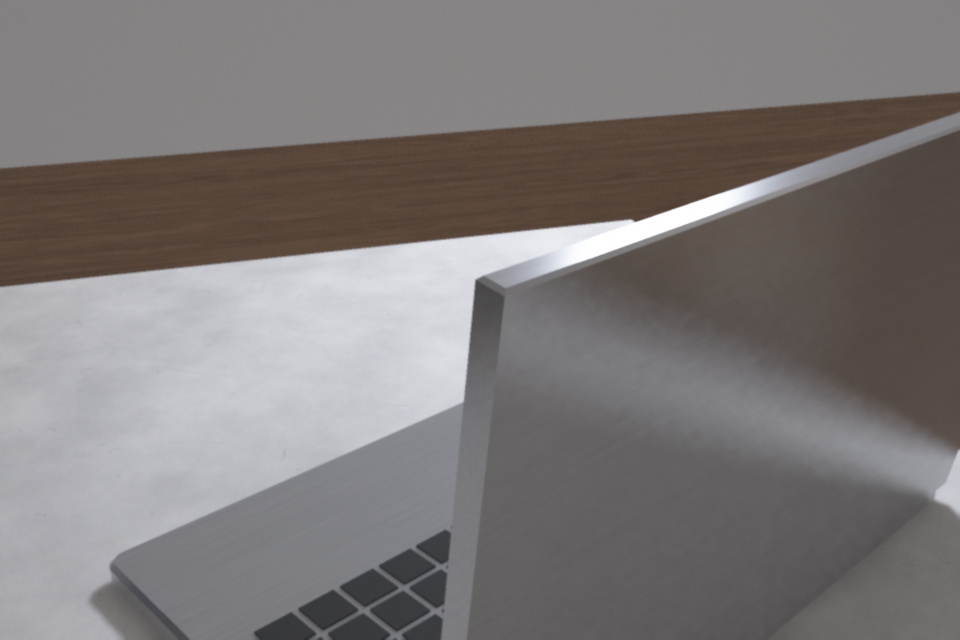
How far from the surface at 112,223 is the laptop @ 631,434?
~145 in
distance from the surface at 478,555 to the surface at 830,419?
~6 in
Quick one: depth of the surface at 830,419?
~13 in
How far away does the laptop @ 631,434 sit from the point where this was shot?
~10 in
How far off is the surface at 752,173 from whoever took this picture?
~163 in
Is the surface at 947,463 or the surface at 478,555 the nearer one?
The surface at 478,555
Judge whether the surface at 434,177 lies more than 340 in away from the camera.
Nope
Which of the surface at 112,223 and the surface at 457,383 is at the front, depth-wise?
The surface at 457,383
